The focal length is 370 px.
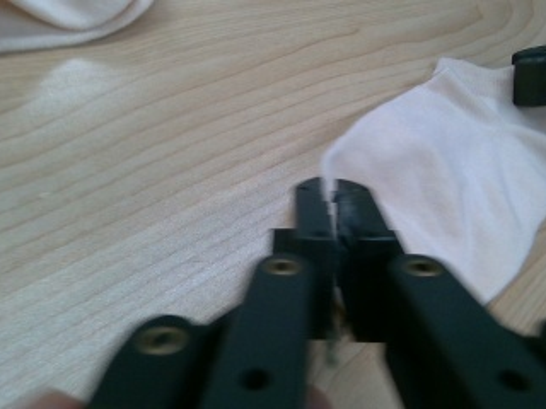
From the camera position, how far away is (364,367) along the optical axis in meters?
0.101

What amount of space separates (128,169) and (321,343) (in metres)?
0.077

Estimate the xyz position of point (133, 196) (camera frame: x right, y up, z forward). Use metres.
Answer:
(-0.041, 0.002, 0.112)

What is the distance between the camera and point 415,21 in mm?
223

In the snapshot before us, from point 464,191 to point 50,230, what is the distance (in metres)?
0.142

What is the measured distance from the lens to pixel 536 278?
141 millimetres

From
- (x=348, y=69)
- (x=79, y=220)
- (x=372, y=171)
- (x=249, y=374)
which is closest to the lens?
(x=249, y=374)

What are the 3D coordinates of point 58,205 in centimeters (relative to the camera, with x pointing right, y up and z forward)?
(-5.9, 0.0, 10.4)

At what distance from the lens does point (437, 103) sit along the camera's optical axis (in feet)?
0.573

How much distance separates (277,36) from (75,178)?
11.2 centimetres

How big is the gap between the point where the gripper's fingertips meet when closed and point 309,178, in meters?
0.025

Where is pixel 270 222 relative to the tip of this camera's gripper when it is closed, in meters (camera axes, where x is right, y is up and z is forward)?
(-0.016, 0.002, 0.008)

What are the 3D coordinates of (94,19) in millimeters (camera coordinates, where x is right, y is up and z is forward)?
(-64, 66, 135)

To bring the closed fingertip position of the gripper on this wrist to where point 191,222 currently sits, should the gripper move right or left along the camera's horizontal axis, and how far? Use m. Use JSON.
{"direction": "left", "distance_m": 0.040}

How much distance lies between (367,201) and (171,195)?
0.195 ft

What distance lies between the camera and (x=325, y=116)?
15.4 centimetres

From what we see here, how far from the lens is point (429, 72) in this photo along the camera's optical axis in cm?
19.7

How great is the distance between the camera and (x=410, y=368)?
6.3 centimetres

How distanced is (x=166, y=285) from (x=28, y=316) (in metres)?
0.031

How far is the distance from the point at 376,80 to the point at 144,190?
123 mm

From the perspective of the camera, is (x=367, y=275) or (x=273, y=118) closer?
(x=367, y=275)

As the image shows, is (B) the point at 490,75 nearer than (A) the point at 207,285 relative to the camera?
No

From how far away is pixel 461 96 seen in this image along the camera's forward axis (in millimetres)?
182

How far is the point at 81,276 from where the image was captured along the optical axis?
97 mm

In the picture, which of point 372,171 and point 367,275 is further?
point 372,171

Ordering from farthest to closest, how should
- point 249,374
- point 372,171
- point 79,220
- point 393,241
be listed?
point 372,171 → point 79,220 → point 393,241 → point 249,374

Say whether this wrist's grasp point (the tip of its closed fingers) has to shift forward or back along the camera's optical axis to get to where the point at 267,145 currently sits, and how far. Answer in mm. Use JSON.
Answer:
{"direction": "forward", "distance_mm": 24}
